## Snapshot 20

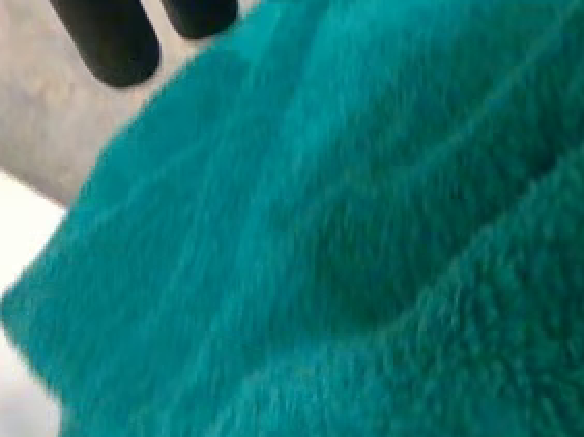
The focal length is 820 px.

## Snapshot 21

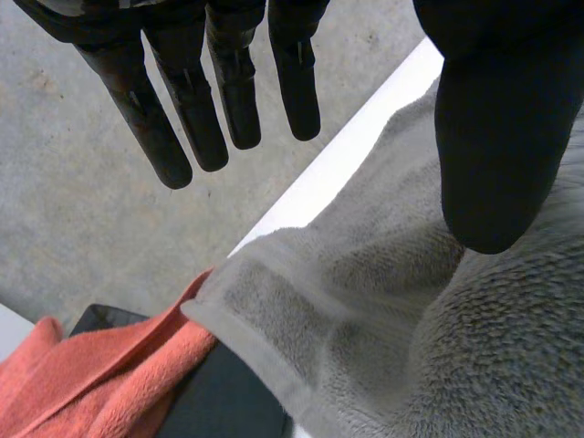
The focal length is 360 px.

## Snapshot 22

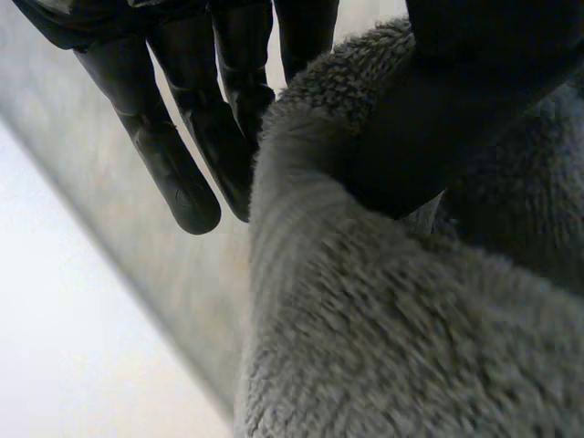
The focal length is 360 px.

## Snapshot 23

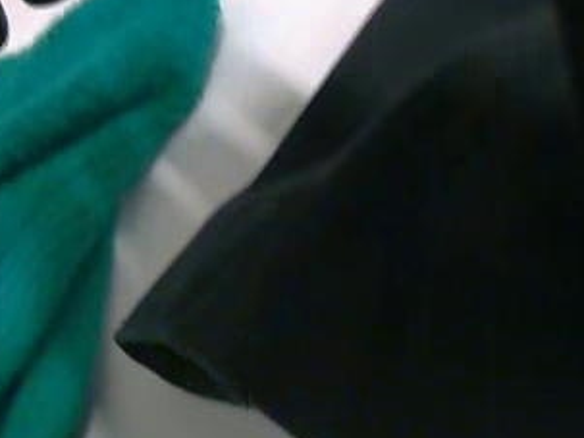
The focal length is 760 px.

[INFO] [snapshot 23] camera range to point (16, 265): 198 mm
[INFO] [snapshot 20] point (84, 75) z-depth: 531 mm
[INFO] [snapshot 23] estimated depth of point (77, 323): 188 mm
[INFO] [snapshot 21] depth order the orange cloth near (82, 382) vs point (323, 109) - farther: point (323, 109)
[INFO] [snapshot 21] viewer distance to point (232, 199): 656 mm
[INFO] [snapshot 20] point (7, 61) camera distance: 519 mm
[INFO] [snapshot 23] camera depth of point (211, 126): 227 mm
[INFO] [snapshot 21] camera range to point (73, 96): 569 mm
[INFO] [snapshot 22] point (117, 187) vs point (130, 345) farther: point (117, 187)
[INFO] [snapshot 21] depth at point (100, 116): 583 mm
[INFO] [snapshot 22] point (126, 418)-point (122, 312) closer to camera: point (126, 418)
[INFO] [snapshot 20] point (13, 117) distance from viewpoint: 533 mm
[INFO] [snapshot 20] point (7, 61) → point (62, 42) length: 35 mm
